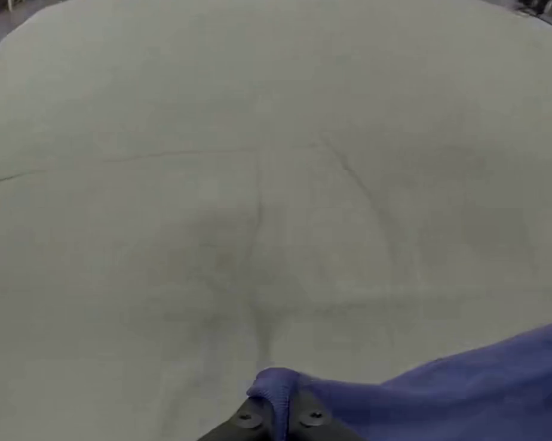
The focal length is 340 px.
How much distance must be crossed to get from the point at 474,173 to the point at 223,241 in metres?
0.304

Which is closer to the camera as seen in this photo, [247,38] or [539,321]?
[539,321]

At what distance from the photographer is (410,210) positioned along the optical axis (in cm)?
32.8

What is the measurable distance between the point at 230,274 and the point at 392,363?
151 mm

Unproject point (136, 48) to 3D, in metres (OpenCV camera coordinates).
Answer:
(-0.260, -0.329, 0.557)

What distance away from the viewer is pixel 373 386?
8.98 inches

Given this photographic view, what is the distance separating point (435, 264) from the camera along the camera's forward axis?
0.291 meters

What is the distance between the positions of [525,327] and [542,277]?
7.0 centimetres

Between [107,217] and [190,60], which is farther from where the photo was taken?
[190,60]

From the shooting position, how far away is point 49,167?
365 millimetres

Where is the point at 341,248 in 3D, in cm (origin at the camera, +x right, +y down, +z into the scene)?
(5.9, 2.5, 30.0)

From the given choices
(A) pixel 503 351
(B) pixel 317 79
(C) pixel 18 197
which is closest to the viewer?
(A) pixel 503 351

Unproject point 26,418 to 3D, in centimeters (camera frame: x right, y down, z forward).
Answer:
(-20.9, 16.0, 19.8)

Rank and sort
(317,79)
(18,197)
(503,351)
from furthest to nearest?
(317,79) → (18,197) → (503,351)

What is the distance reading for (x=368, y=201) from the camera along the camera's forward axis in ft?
1.095

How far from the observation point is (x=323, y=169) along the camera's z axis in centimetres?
35.8

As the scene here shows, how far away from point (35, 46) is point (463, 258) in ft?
3.211

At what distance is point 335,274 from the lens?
0.284m

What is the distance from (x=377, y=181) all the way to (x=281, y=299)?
0.551ft

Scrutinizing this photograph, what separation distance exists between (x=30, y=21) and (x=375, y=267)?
50.21 inches

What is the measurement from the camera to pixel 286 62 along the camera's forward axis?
1.648 ft

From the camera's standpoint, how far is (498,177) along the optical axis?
1.199ft
